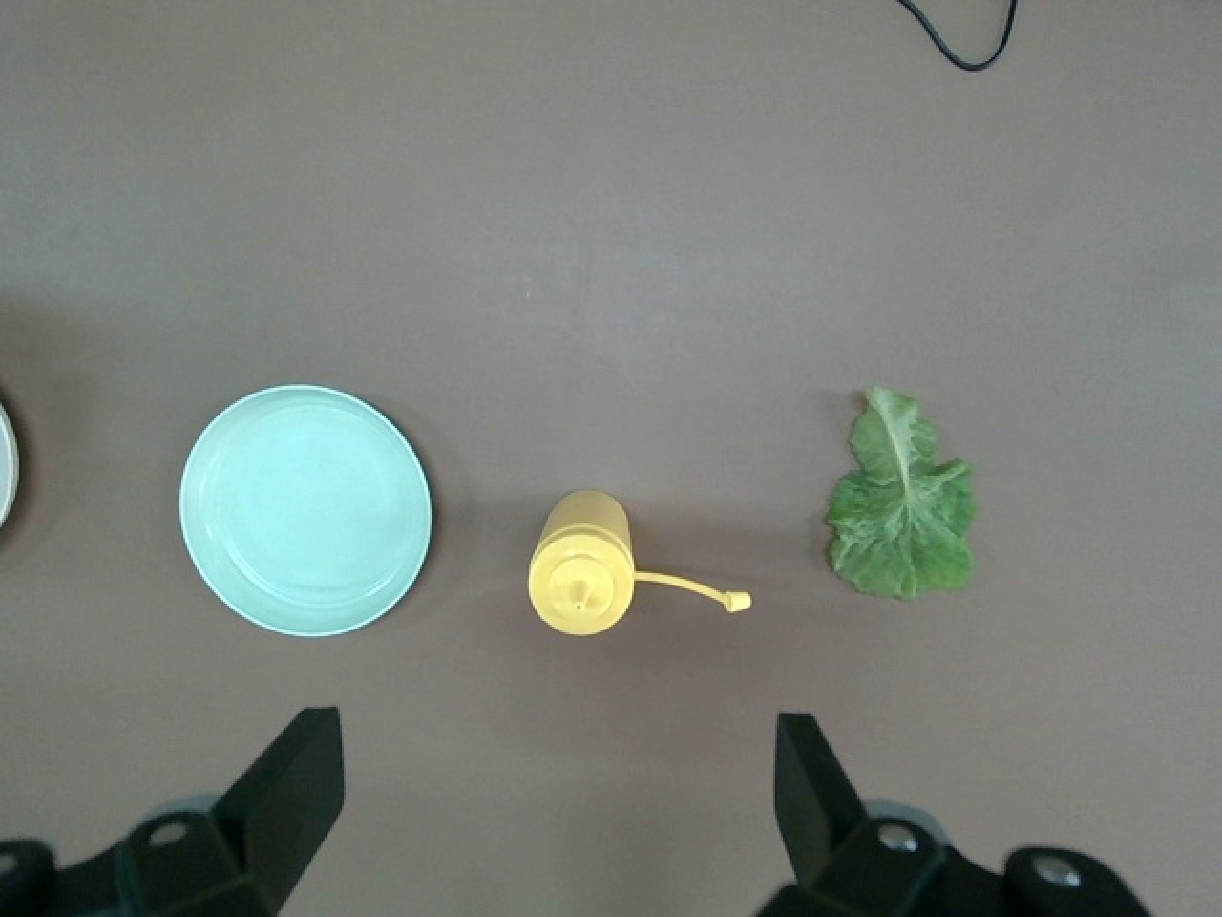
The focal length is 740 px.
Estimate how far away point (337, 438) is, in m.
0.58
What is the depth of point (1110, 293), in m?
0.56
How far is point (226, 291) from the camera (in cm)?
58.0
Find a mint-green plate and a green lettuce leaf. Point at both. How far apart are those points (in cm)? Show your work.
Mint-green plate: pixel (302, 501), depth ≈ 59.1 cm
Green lettuce leaf: pixel (902, 514), depth ≈ 57.2 cm
Offset across the image ≈ 47.4 cm
Depth offset = 59.1 - 57.2 = 1.9 cm
Total distance = √(offset across the image² + depth offset²) = √(47.4² + 1.9²) = 47.4 cm
